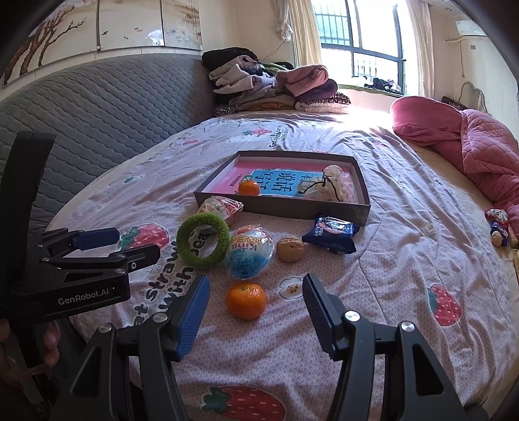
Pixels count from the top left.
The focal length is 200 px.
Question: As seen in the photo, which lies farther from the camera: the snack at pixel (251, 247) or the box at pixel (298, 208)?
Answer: The box

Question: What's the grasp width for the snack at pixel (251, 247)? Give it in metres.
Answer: 0.05 metres

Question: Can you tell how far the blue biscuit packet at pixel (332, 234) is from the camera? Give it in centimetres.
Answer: 23 centimetres

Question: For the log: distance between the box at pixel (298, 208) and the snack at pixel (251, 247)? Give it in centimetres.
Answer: 13 centimetres

